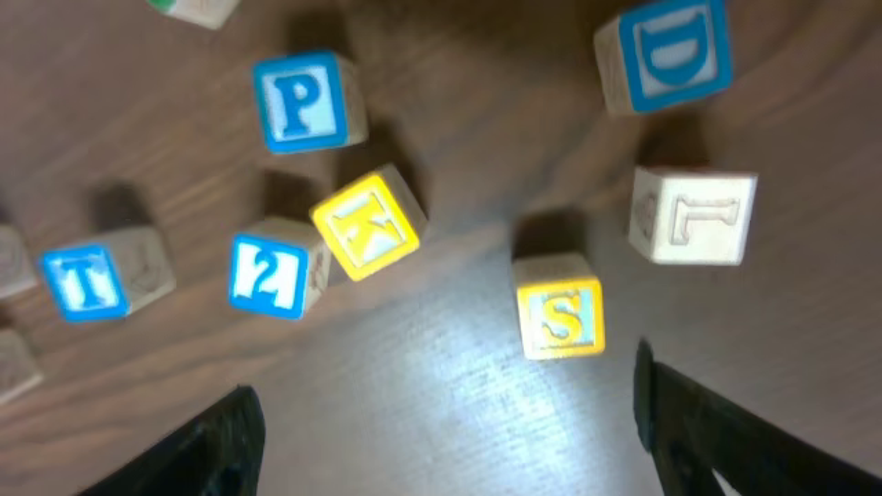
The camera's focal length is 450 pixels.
Of the two ends of the x-interval covering the block near column 663, row 43 and the cube near column 310, row 104, which, right or left, is set by the cube near column 310, row 104?

left

Between the block near column 663, row 43 and the image centre, which has the smaller pixel x-coordinate, the centre or the object?

the centre

